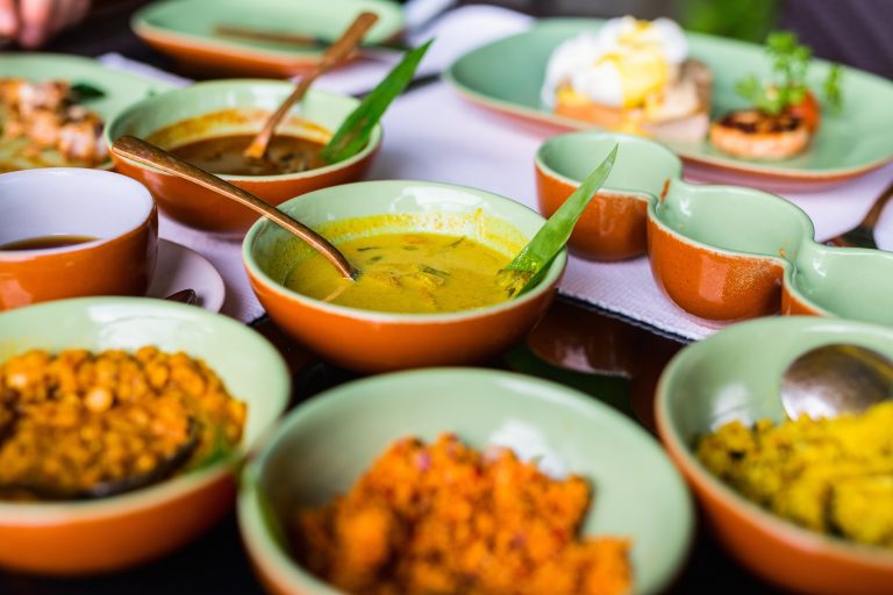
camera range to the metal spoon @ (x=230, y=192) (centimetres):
52.2
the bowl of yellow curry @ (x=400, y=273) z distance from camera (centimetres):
52.4
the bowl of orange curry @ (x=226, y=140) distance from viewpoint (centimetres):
63.9
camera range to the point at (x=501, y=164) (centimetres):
66.6
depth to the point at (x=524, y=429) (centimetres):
43.8
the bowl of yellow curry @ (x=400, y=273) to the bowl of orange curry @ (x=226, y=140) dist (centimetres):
16.0
